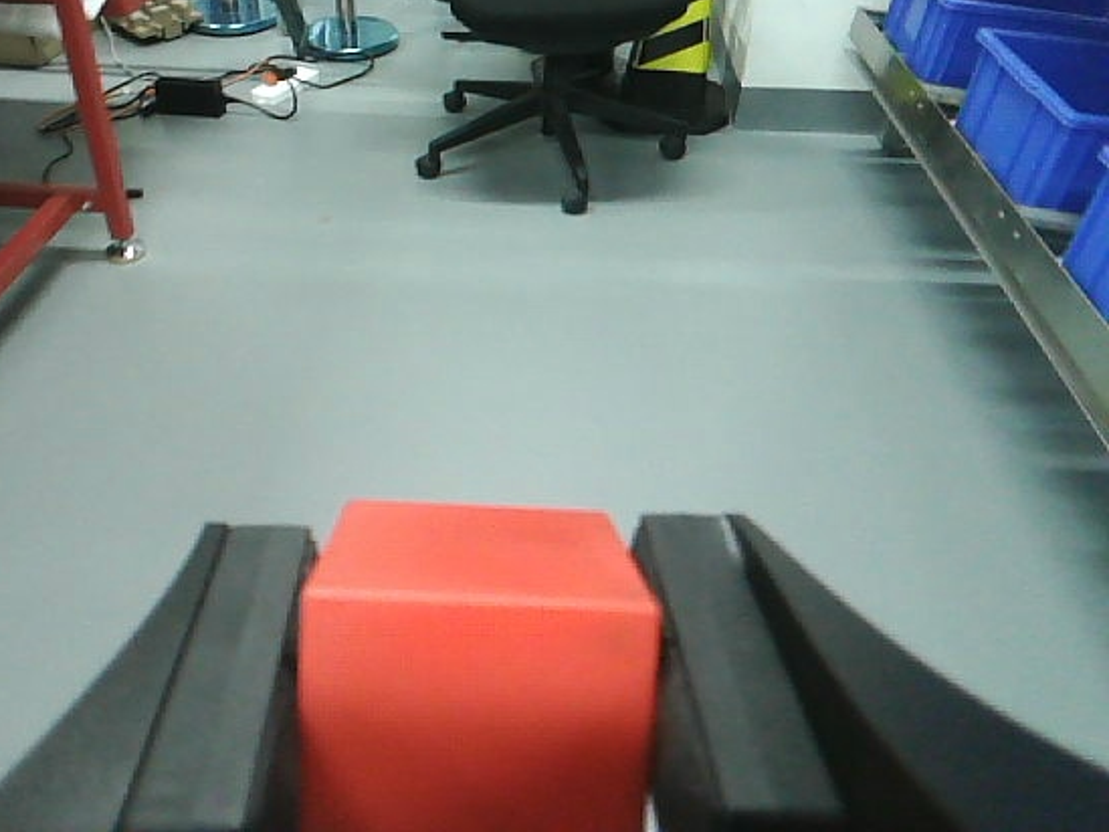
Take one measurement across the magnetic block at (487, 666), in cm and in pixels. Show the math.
Real span ~ 3.3 cm
Endpoints: (299, 666), (659, 666)
Span in the image = 659 - 299 = 360 px
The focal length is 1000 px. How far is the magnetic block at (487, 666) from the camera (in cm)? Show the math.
Distance from the camera = focal length * real span / span in the image = 1000 * 3.3 / 360 = 9.2 cm
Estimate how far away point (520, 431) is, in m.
1.60
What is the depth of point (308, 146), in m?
2.50
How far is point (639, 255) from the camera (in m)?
2.04
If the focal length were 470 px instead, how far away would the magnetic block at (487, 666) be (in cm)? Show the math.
Distance from the camera = focal length * real span / span in the image = 470 * 3.3 / 360 = 4.3 cm
